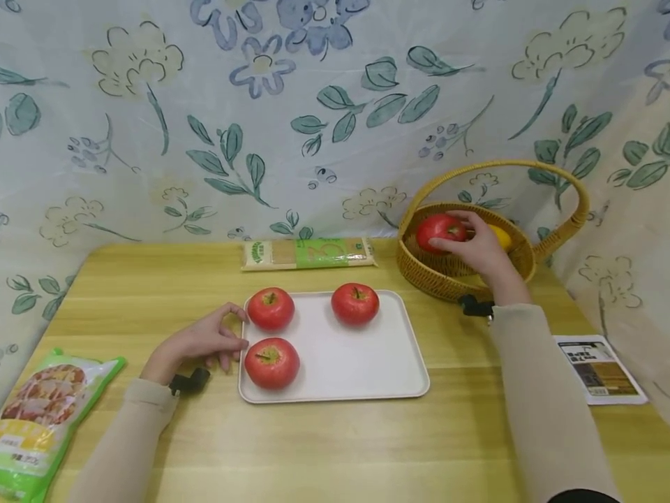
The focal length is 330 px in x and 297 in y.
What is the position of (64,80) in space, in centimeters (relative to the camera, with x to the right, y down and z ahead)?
(-38.1, -27.0, 41.6)

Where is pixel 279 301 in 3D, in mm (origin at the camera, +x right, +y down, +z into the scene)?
(-96, 96, 558)

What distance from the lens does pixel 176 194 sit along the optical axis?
2.012 ft

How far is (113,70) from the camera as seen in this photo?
16.67 inches

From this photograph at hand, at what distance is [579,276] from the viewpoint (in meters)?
0.68

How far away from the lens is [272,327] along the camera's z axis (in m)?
0.56

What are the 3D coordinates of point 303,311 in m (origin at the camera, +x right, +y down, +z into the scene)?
(-0.060, 0.125, 0.615)

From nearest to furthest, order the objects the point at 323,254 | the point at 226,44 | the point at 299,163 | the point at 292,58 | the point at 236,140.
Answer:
the point at 226,44 → the point at 292,58 → the point at 236,140 → the point at 299,163 → the point at 323,254

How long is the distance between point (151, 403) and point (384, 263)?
0.51 metres

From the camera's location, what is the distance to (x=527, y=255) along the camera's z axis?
68.1 centimetres

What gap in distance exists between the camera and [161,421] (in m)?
0.42

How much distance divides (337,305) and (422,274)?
0.18 meters

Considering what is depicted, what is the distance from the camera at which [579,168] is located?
2.238ft

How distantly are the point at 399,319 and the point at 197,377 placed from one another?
1.188ft

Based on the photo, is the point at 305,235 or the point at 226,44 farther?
the point at 305,235

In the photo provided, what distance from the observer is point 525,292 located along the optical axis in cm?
51.9

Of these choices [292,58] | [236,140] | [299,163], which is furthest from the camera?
[299,163]

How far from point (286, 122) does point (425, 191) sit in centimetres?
26.5

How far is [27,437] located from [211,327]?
0.28 meters

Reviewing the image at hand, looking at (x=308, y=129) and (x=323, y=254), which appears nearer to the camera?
(x=308, y=129)

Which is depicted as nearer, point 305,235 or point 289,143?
point 289,143

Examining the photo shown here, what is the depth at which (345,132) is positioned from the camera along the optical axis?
21.75 inches

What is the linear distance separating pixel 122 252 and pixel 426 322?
66.4 cm
